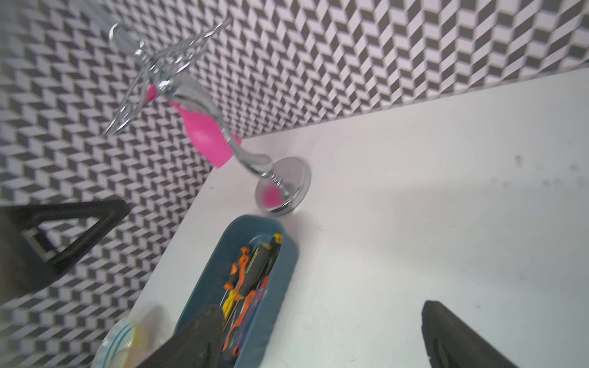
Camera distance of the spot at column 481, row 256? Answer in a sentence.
The depth of the spot at column 481, row 256 is 25.7 cm.

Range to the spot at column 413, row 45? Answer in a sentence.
The spot at column 413, row 45 has a depth from the camera of 38.0 cm.

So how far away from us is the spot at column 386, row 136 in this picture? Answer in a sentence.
The estimated depth of the spot at column 386, row 136 from the camera is 42.2 cm.

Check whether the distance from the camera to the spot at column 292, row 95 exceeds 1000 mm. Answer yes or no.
no

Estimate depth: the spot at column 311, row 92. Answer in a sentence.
Along the camera's viewing axis, the spot at column 311, row 92 is 51.3 cm out.

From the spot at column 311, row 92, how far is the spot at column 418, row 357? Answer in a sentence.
Measured in 3D, the distance from the spot at column 311, row 92 to the spot at column 418, row 357 is 50.8 cm.

